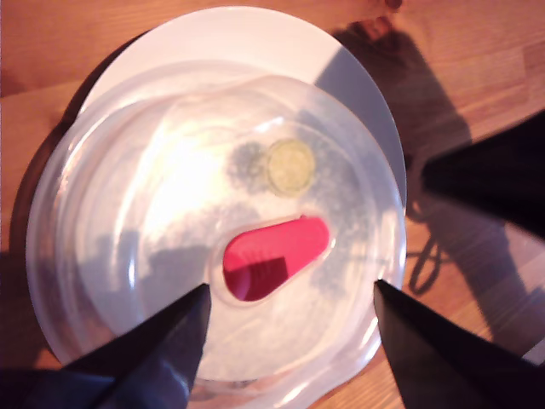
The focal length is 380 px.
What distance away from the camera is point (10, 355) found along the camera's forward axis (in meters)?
0.181

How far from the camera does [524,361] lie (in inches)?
3.17

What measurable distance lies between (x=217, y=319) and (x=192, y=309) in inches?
3.91

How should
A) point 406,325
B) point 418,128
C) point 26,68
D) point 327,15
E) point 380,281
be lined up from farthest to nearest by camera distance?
point 418,128 → point 327,15 → point 26,68 → point 380,281 → point 406,325

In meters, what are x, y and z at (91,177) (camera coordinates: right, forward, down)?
(-0.080, 0.163, -0.015)

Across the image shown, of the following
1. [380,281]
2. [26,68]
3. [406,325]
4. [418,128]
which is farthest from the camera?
[418,128]

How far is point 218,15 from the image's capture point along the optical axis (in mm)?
192

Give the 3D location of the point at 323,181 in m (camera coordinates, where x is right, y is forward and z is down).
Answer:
(0.022, 0.208, -0.017)

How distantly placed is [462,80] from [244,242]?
0.240 m

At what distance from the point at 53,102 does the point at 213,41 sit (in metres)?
0.081

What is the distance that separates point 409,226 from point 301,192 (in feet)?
0.396

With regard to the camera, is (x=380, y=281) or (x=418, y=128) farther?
(x=418, y=128)

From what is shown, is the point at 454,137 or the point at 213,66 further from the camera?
the point at 454,137

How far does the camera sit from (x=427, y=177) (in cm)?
15.7

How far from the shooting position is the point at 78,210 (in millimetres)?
162

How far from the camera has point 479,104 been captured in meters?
0.312

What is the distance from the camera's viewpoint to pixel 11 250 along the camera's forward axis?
17.8 cm

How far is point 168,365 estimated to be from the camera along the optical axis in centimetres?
9.7

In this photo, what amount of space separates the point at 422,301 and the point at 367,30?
0.669ft

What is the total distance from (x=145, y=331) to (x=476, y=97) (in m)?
0.310

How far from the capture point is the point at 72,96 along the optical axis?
0.600ft

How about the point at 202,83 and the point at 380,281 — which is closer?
the point at 380,281

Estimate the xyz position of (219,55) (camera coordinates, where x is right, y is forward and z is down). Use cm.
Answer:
(-3.2, 19.9, -8.1)
